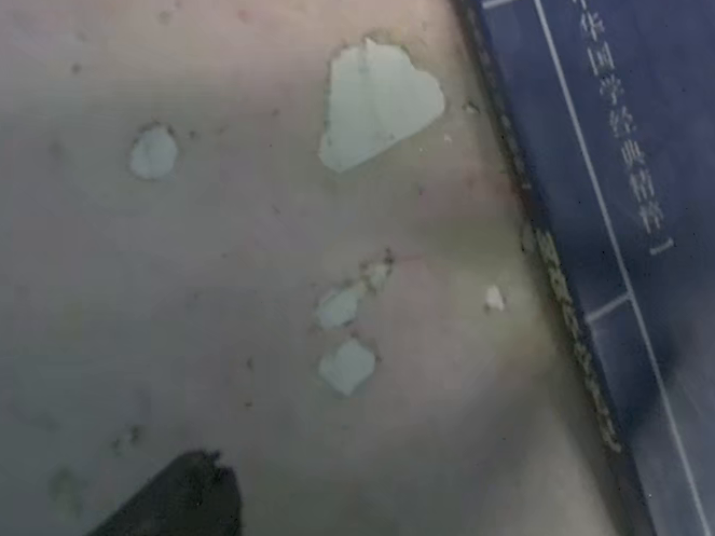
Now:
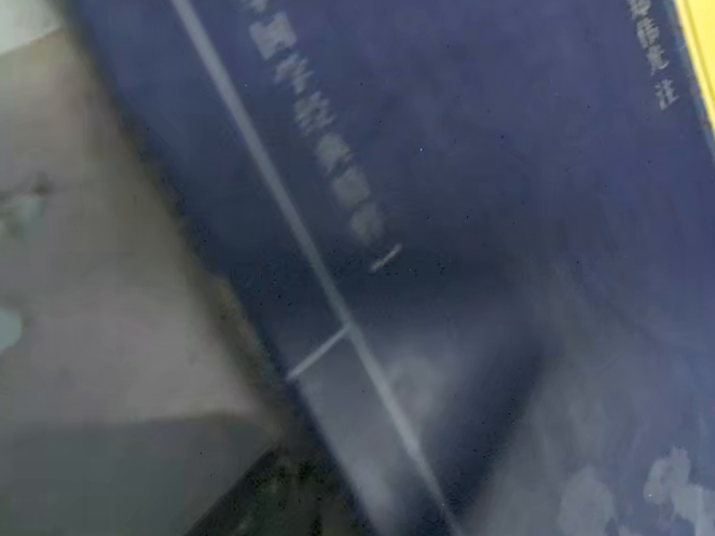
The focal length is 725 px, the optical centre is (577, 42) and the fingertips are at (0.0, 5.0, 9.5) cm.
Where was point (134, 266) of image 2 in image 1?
[446, 323]
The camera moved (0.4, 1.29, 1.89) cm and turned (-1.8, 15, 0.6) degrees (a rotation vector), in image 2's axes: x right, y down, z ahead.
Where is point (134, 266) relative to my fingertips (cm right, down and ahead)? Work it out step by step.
Same point in image 1: (446, 323)
Lens distortion: small
Corrected for the turn = (446, 323) rotated by (1.8, -15, -0.6) degrees = (241, 322)
Disparity in x = 241 - 134 = 107 px
Pixels from centre = 241 - 577 = -336 px
Depth = (focal length * move right - pixels from centre * move ahead) / disparity = (725 * 0.4 - (-336) * 1.89) / 107 = (290 - (-635.04)) / 107 = 925.04 / 107 = 8.6 cm
Right of the camera: about -5.3 cm
Down from the camera: about 2.5 cm
From the fingertips = (right, down, depth) - fingertips = (-5.3, 2.5, 8.6) - (0.0, 5.0, 9.5) = (-5.3, -2.5, -0.9) cm
Between the fingers? no
